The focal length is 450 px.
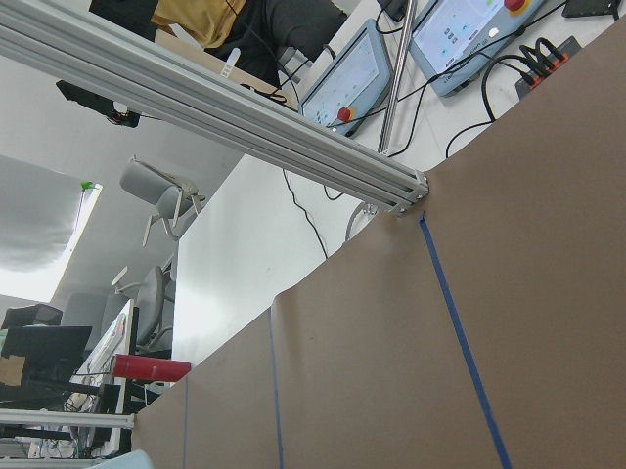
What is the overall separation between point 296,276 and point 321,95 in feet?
1.457

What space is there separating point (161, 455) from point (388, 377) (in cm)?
81.5

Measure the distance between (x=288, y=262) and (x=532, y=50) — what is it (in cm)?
68.8

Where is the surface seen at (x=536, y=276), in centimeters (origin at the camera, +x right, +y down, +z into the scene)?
(23.0, 4.5, 46.7)

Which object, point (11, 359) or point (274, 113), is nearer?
point (274, 113)

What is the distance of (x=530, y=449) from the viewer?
427 mm

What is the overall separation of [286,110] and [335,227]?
0.491 m

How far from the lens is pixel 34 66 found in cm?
39.6

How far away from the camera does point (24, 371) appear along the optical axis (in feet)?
6.458

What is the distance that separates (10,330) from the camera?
184.5 centimetres

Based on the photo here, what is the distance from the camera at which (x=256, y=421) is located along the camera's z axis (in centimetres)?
82.7

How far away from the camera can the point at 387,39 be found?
3.153 ft

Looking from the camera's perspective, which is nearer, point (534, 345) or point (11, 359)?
point (534, 345)

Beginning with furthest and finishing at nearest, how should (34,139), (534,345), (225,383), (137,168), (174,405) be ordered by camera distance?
(34,139)
(137,168)
(174,405)
(225,383)
(534,345)

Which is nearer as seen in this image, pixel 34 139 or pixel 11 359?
pixel 11 359

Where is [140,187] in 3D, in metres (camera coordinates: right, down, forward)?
(-0.994, -0.263, 2.589)

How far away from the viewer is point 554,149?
486 mm

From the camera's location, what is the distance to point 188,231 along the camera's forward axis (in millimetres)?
1751

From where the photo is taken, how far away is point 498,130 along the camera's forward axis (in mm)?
552

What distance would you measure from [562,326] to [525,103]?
0.261 meters

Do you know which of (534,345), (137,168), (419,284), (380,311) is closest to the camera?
(534,345)

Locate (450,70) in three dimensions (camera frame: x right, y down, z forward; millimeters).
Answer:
(225, -268, 747)

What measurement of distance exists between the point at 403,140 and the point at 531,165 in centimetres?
37.1
